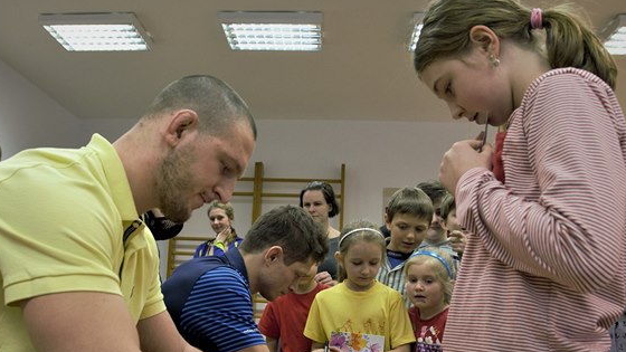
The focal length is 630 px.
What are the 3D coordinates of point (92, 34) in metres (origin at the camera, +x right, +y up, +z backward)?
(-1.85, 1.19, -5.25)

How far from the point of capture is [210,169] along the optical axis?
1.20 meters

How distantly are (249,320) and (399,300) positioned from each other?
3.59ft

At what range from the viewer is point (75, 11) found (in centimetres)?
486

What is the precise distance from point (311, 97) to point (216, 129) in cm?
547

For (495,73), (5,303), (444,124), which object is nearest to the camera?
(5,303)

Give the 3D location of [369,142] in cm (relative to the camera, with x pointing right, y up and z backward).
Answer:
(65, 39, -729)

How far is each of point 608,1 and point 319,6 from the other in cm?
205

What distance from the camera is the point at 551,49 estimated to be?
3.63ft

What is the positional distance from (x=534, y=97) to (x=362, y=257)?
183 centimetres

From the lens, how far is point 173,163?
116 centimetres

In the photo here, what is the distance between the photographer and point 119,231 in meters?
1.02

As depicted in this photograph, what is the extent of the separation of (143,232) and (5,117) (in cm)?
562

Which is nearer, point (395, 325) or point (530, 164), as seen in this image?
point (530, 164)

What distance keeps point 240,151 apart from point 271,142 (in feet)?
20.2

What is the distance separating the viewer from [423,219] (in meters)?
3.03

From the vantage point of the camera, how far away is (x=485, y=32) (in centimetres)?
112

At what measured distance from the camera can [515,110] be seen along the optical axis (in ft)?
3.48

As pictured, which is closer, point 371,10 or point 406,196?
point 406,196

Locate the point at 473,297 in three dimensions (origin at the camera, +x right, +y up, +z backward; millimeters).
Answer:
(262, -199, -1044)

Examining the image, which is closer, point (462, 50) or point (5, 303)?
point (5, 303)

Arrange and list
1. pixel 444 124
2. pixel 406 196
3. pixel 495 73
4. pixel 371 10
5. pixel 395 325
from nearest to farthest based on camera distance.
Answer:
pixel 495 73 < pixel 395 325 < pixel 406 196 < pixel 371 10 < pixel 444 124

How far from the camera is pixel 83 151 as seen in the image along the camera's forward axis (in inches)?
41.9
